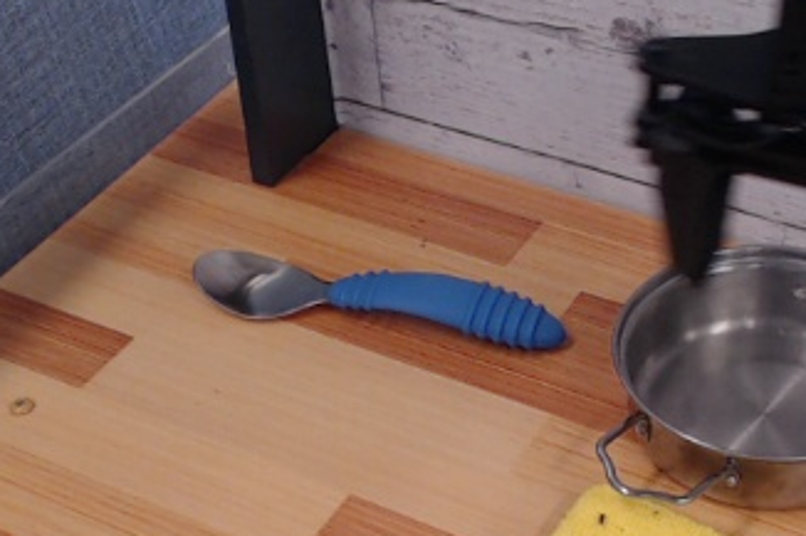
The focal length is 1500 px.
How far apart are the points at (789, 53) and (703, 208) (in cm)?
5.4
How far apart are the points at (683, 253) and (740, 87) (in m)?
0.055
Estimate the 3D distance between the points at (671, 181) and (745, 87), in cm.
3.3
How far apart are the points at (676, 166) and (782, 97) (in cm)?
3.6
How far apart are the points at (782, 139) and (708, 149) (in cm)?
2.0
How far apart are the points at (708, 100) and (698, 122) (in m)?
0.007
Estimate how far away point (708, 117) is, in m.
0.390
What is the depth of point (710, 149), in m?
0.389
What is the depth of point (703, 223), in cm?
40.4
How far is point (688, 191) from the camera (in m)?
0.397
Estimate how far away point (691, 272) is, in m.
0.421
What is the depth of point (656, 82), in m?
0.390
